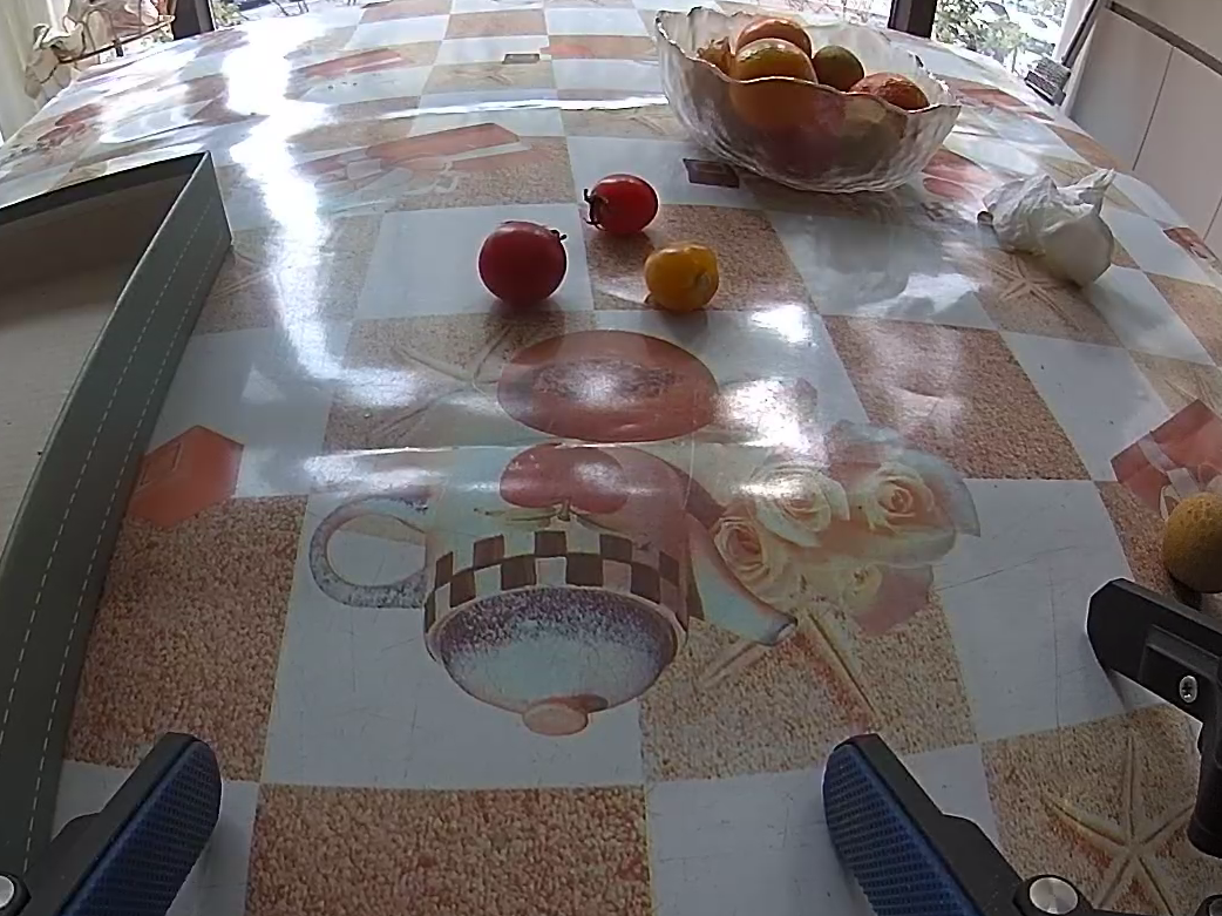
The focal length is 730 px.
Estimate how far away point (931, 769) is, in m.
0.110
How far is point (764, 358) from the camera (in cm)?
17.7
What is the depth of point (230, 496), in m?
0.153
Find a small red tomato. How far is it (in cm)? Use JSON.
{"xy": [521, 257], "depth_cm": 17.8}
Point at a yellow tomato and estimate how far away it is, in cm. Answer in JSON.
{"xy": [684, 272], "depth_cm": 17.7}
